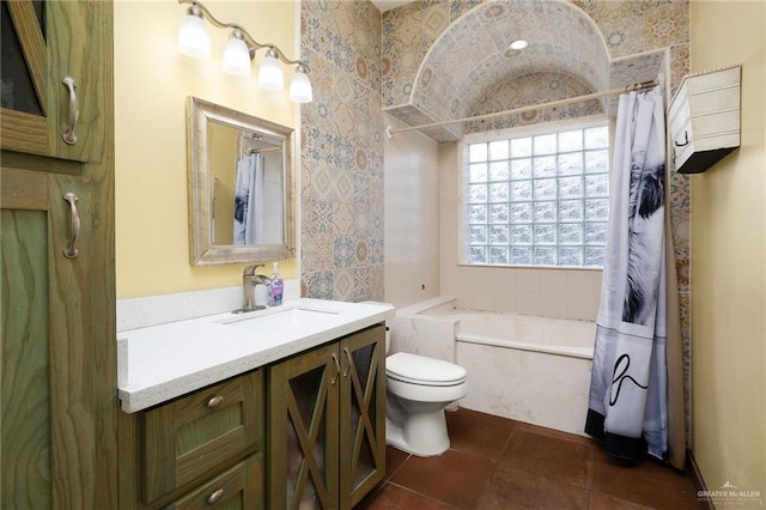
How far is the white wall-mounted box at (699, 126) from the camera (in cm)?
138.0
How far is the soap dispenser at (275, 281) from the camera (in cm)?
183.5
